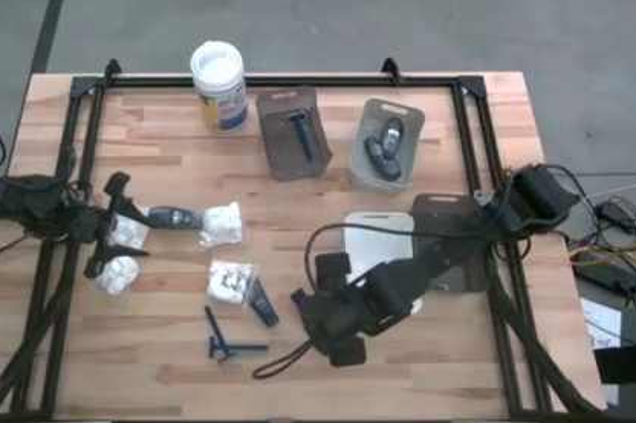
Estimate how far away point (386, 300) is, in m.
0.674
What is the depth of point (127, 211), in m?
0.853
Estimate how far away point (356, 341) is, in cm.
81.8
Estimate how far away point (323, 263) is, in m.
0.850
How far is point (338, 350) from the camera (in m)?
0.803
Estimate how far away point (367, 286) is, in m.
0.694
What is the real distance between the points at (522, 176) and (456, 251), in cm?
14.8
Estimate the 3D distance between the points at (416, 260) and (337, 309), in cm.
13.9
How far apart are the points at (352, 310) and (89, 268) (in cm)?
45.2
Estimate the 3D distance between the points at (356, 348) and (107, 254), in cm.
45.4
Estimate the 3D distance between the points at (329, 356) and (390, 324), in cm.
17.9
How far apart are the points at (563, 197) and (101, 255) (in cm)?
72.6
